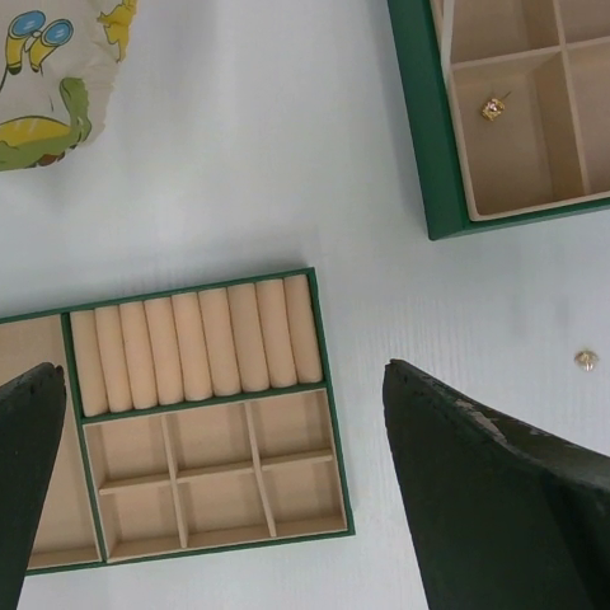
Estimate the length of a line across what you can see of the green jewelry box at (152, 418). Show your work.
Physical size ≈ 15.3 cm
Opposite edges: (134, 297), (173, 556)
Size in the image = √((173 − 134)² + (556 − 297)²) = 262 px
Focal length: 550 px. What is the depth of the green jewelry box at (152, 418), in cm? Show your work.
Distance = focal length × physical size / size in the image = 550 × 15.3 / 262 = 32.1 cm
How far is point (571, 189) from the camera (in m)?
0.300
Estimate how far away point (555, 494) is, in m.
0.070
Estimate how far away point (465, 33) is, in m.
0.314
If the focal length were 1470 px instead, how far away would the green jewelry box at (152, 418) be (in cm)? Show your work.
Distance = focal length × physical size / size in the image = 1470 × 15.3 / 262 = 85.8 cm
